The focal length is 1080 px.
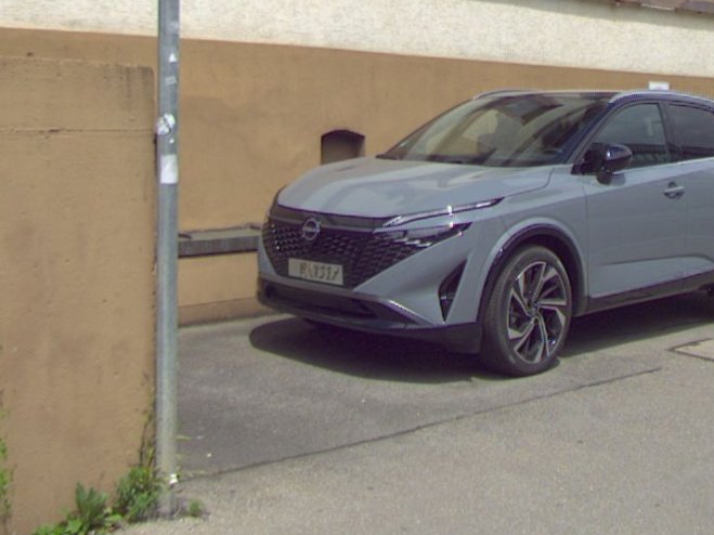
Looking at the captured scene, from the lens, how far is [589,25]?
10564 millimetres

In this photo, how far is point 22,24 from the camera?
650 cm

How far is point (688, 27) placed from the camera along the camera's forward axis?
1176 cm

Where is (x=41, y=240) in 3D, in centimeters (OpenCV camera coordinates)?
(-105, -9, 355)

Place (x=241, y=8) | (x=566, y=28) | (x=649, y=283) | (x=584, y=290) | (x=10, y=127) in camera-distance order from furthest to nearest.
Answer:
1. (x=566, y=28)
2. (x=241, y=8)
3. (x=649, y=283)
4. (x=584, y=290)
5. (x=10, y=127)

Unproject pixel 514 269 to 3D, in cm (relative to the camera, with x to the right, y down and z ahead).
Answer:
(85, 0, 588)

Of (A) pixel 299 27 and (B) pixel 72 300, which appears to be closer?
(B) pixel 72 300

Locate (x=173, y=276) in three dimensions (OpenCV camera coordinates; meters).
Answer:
(-1.21, 0.05, 7.16)

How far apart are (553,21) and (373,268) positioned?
5.12 metres

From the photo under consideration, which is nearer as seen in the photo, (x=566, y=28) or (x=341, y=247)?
(x=341, y=247)

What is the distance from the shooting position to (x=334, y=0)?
8.28 m

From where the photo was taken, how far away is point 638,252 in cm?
669

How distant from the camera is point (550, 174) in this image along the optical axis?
614 centimetres

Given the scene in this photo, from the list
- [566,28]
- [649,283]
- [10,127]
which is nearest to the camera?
[10,127]

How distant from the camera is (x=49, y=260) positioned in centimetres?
357

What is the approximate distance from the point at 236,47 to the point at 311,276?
2.20 meters

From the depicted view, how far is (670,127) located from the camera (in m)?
7.08

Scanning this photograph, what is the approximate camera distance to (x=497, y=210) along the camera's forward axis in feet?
19.0

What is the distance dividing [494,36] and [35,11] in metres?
4.50

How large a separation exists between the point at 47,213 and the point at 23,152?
0.21 m

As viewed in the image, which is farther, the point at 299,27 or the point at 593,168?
the point at 299,27

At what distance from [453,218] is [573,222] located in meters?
0.90

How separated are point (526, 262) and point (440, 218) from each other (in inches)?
21.8
